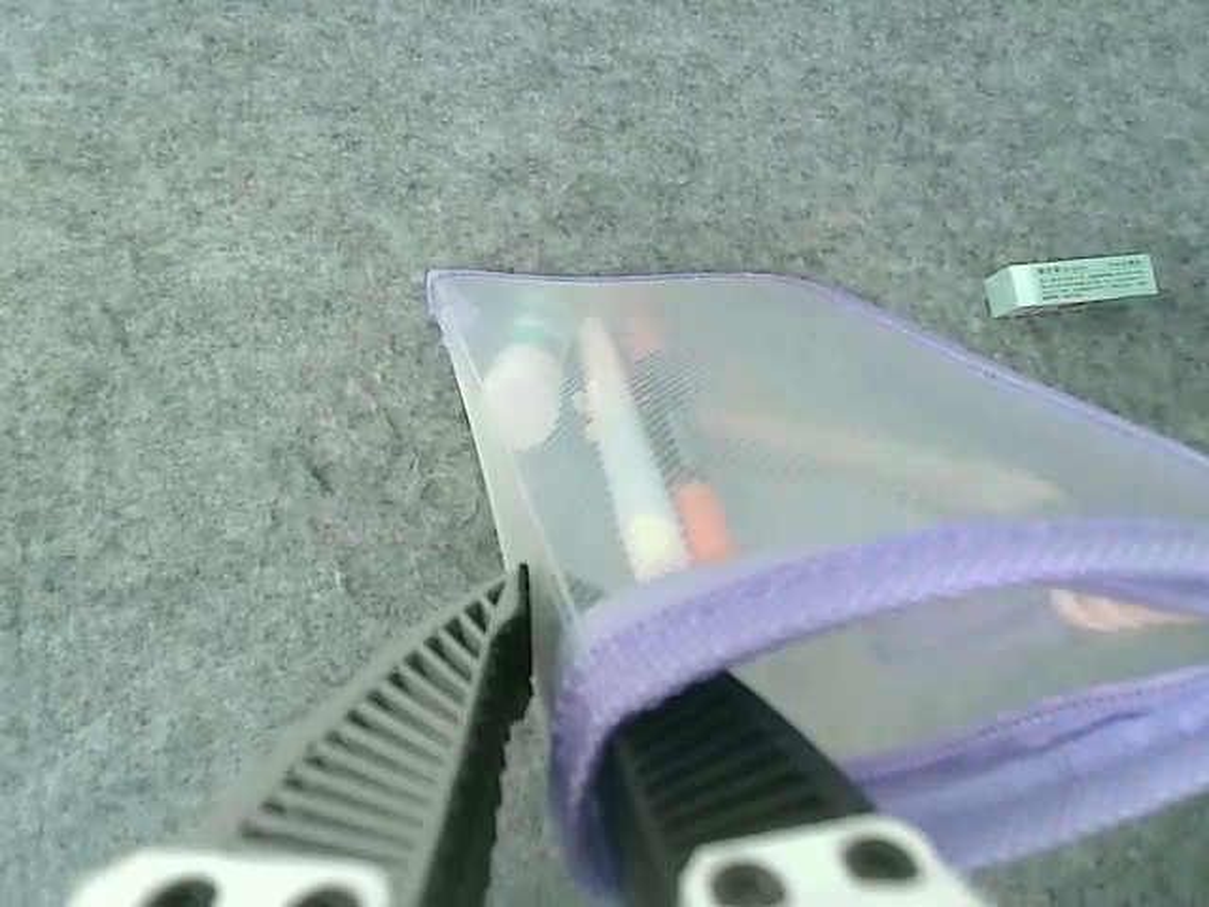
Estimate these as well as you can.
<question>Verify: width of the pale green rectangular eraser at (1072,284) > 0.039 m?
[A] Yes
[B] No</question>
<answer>B</answer>
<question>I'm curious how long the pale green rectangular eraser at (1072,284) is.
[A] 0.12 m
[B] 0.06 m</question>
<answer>B</answer>
